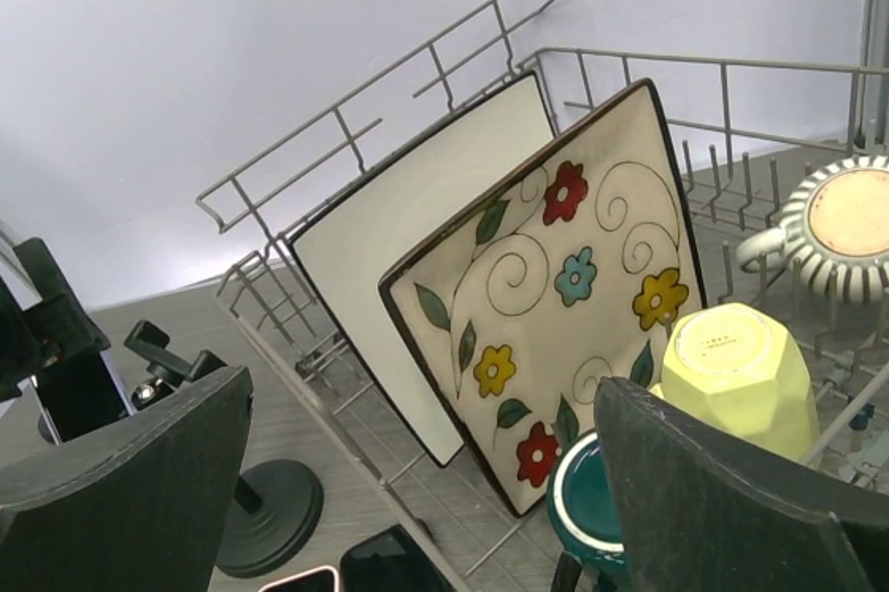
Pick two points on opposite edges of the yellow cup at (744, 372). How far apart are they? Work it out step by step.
True size ~ 8.1 cm
Edges: (671, 339), (815, 405)
Apparent size = sqrt((815 - 671)**2 + (405 - 339)**2) = 158 px
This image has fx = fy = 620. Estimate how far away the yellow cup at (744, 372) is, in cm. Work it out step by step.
Distance from the camera = focal length * true size / apparent size = 620 * 8.1 / 158 = 31.8 cm
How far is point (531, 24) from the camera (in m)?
0.68
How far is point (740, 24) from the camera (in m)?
0.64
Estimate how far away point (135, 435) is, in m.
0.10
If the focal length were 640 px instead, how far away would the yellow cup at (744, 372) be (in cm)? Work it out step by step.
Distance from the camera = focal length * true size / apparent size = 640 * 8.1 / 158 = 32.8 cm
